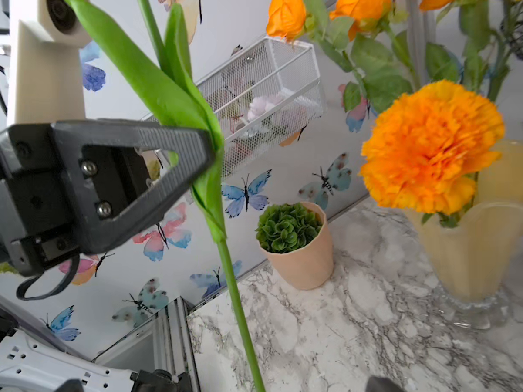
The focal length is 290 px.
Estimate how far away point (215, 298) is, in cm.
70.3
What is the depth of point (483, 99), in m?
0.162
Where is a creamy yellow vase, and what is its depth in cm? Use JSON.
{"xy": [470, 250], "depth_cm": 31.3}
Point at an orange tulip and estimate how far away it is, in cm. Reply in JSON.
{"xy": [288, 12], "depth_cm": 38.9}
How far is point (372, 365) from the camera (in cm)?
44.3
